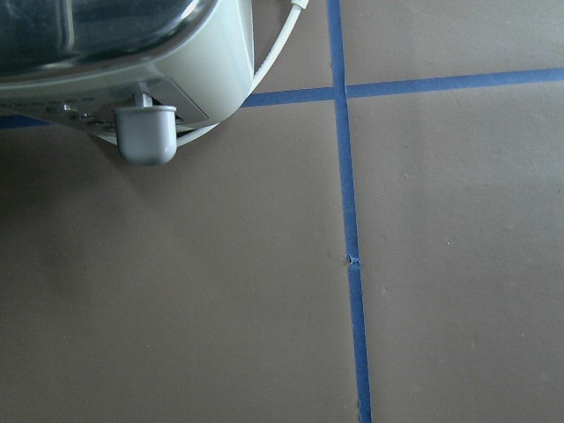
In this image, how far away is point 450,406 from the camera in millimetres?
337

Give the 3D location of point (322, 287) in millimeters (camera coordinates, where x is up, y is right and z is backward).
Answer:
(-60, 33, -331)

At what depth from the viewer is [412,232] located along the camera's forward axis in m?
0.329

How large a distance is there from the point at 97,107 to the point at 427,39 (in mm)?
252

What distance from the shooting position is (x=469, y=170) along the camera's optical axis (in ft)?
1.072

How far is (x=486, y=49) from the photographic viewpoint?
1.055 feet

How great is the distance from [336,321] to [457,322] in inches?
3.91

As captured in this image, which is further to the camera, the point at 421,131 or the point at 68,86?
the point at 421,131

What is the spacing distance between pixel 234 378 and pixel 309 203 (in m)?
0.155

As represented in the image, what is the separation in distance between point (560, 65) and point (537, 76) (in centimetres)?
2.1

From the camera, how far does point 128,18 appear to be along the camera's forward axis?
14.1cm

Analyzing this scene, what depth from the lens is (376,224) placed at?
1.077ft

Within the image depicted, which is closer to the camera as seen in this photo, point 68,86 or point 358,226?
point 68,86

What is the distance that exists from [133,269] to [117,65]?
0.697 feet

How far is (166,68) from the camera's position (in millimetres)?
161

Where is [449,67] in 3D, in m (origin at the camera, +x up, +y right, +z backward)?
(0.115, 0.132, -0.322)

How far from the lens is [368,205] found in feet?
1.074

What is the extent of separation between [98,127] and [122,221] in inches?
3.86

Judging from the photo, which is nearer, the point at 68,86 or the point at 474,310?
the point at 68,86

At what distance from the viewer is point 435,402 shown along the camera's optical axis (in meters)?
0.337

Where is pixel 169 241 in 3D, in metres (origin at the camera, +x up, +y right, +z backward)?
(-0.022, -0.090, -0.327)
